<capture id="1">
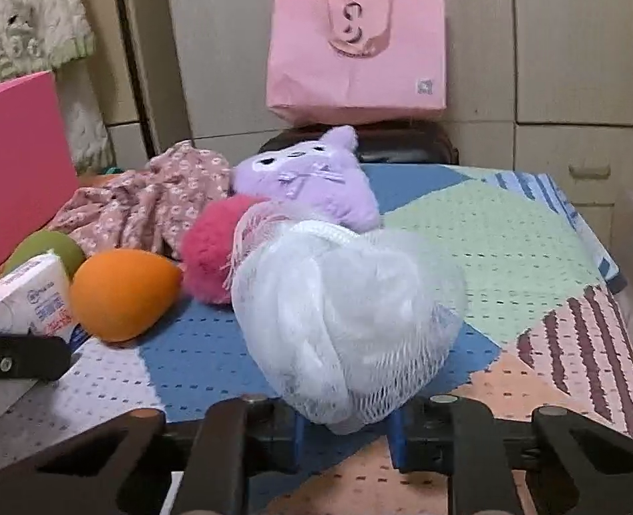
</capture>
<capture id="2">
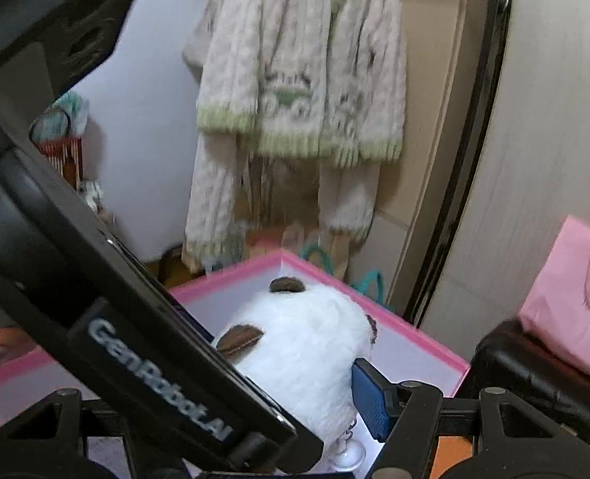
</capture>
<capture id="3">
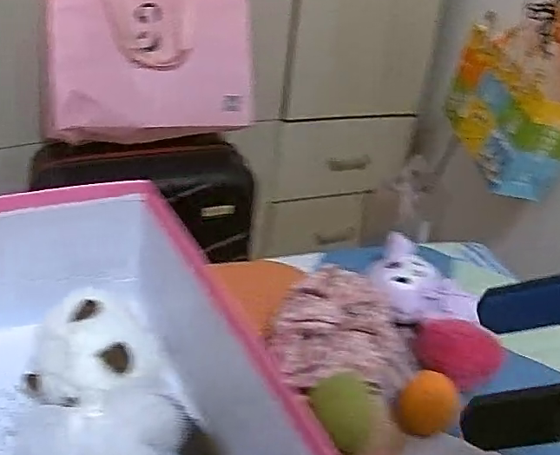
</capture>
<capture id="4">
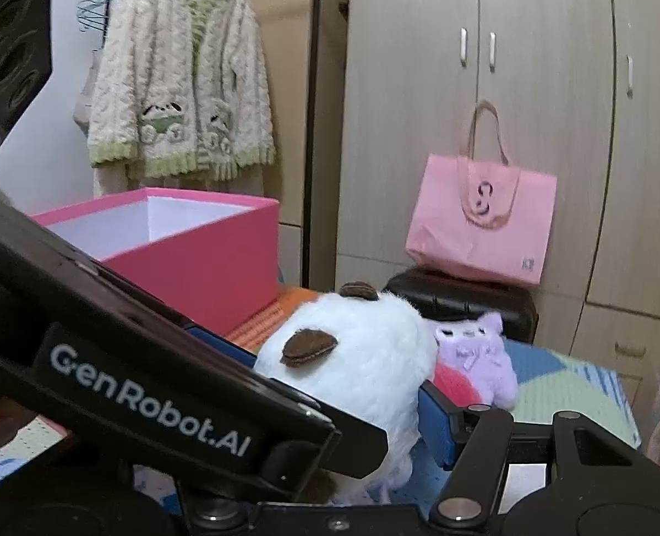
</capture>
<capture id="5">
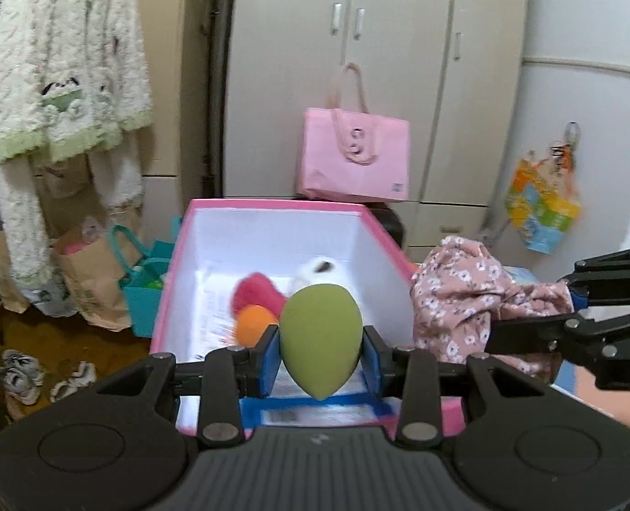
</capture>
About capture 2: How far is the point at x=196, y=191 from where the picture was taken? 36.6 inches.
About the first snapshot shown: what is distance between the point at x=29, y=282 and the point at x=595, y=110 41.3 inches.
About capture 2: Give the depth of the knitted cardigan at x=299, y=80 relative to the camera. 32.2 inches.
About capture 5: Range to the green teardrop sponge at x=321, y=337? 5.5 inches.
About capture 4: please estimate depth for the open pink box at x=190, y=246 12.1 inches.
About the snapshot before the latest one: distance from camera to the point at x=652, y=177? 30.1 inches.
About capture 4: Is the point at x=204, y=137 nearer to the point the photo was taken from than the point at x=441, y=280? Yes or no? No.
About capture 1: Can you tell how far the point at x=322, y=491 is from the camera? 5.3 inches.
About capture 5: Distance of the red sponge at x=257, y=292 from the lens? 13.3 inches.
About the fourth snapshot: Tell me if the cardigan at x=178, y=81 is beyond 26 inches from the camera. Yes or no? Yes.
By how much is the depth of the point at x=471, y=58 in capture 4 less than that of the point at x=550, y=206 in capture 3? 8.5 inches.
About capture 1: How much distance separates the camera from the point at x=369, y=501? 5.1 inches.
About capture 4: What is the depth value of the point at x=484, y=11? 33.0 inches.
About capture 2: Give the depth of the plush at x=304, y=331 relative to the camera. 5.6 inches.
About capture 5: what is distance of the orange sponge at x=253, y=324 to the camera 11.6 inches.
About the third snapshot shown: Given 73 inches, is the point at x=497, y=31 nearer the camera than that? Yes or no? Yes.
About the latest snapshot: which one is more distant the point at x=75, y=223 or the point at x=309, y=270 The point at x=75, y=223.
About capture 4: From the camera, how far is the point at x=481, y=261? 33.9 inches.
